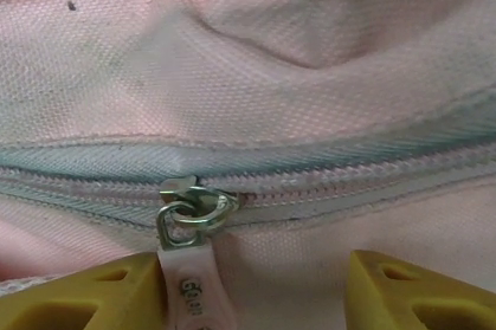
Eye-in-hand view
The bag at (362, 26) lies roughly 56 mm from the fingertips.
